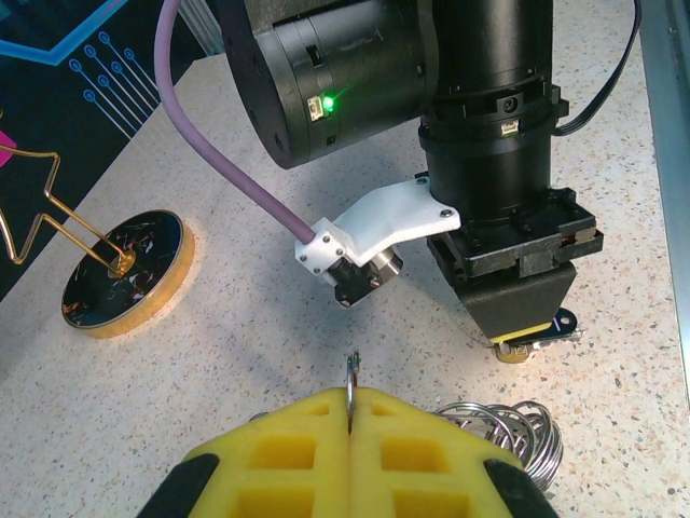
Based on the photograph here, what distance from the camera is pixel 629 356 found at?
23.7cm

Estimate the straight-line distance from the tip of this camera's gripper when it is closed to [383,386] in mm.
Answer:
197

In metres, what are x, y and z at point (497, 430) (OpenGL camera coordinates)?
(0.087, -0.098, -0.239)

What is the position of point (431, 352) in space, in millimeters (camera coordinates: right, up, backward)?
(58, -63, -283)

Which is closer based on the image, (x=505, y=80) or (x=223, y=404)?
(x=505, y=80)

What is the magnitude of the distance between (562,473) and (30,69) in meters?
0.74

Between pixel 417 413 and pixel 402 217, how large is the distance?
0.423 feet

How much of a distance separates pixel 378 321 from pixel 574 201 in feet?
0.54

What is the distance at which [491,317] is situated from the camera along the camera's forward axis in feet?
0.69

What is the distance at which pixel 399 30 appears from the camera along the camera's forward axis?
0.437 feet

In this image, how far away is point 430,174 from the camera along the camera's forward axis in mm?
199

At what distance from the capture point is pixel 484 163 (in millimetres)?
172

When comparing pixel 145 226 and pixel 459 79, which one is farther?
pixel 145 226

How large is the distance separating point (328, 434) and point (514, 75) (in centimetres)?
14.2

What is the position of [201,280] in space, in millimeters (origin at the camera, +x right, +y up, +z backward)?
(-142, -21, -415)

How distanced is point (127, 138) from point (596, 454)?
746 millimetres

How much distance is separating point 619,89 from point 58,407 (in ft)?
1.89

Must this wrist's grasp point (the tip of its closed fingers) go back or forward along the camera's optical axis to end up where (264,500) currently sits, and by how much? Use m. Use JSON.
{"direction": "back", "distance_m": 0.033}

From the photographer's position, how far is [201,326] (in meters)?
0.38

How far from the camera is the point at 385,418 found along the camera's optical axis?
0.250 ft

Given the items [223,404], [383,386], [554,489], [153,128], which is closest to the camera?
[554,489]

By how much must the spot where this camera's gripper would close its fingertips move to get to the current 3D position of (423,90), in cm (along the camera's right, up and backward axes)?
(2.6, 9.3, -5.3)

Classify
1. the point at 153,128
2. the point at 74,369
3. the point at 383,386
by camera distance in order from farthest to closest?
the point at 153,128, the point at 74,369, the point at 383,386

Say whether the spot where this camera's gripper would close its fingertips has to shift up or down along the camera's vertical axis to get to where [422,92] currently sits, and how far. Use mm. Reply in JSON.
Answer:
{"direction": "up", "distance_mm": 92}

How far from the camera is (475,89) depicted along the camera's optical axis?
0.510 ft

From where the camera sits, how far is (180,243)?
1.414ft

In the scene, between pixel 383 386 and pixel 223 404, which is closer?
pixel 383 386
